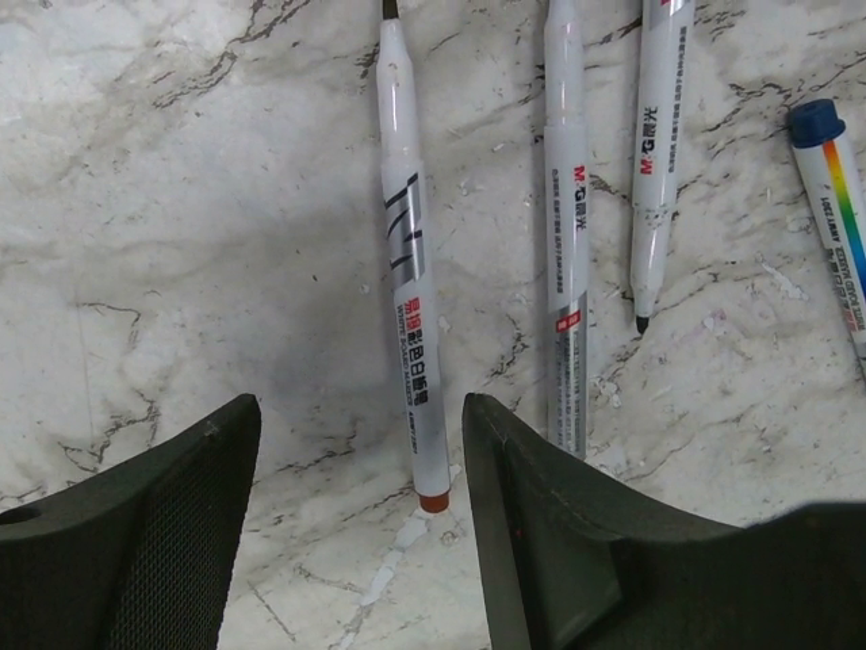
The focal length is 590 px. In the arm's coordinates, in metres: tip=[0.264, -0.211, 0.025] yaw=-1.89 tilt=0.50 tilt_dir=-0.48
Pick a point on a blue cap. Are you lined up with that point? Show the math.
Blue cap: at (816, 125)
Where the gripper would land: (358, 379)
Gap right in the image ≈ 0.108 m
Gap up in the image ≈ 0.067 m
Image right, in the arm's axes = (cos(yaw), sin(yaw)) = (cos(-1.89), sin(-1.89)) = (-0.314, -0.949)
Image up, in the arm's axes = (-sin(yaw), cos(yaw)) = (0.949, -0.314)
Move = gap right × image right + gap up × image up = 0.108 × (-0.314, -0.949) + 0.067 × (0.949, -0.314) = (0.030, -0.124) m
Target = tip + move = (0.264, -0.211) + (0.030, -0.124) = (0.294, -0.335) m
Distance to move = √(0.030² + (-0.124)²) = 0.128 m
Lined up (within 0.02 m)? 0.128 ≥ 0.02, so no
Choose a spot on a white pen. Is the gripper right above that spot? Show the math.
White pen: at (648, 192)
Where the gripper would land: (358, 379)
Gap right in the image ≈ 0.070 m
Gap up in the image ≈ 0.052 m
Image right, in the arm's axes = (cos(yaw), sin(yaw)) = (cos(-1.89), sin(-1.89)) = (-0.314, -0.949)
Image up, in the arm's axes = (-sin(yaw), cos(yaw)) = (0.949, -0.314)
Move = gap right × image right + gap up × image up = 0.070 × (-0.314, -0.949) + 0.052 × (0.949, -0.314) = (0.027, -0.083) m
Target = tip + move = (0.264, -0.211) + (0.027, -0.083) = (0.291, -0.294) m
Distance to move = √(0.027² + (-0.083)²) = 0.087 m
Lined up (within 0.02 m)? 0.087 ≥ 0.02, so no
